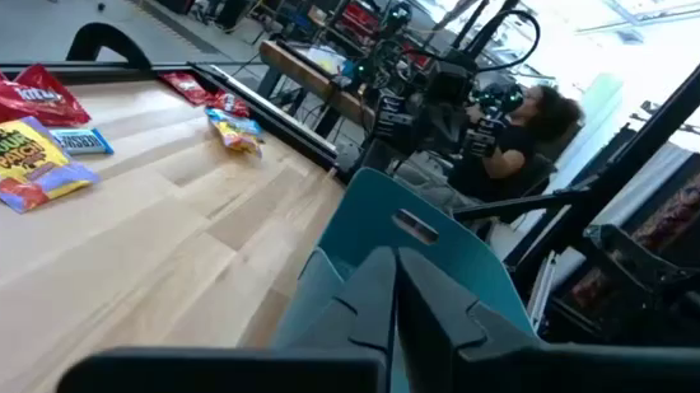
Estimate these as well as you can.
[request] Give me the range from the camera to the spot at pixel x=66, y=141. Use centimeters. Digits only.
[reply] 38.3
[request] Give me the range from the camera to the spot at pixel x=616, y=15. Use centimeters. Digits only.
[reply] 442.9
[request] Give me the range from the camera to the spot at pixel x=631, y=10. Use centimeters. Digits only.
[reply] 437.7
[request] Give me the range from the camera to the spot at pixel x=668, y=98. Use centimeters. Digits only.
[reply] 67.5
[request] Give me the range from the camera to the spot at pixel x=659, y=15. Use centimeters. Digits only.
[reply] 425.1
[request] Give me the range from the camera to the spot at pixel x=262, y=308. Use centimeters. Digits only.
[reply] 36.1
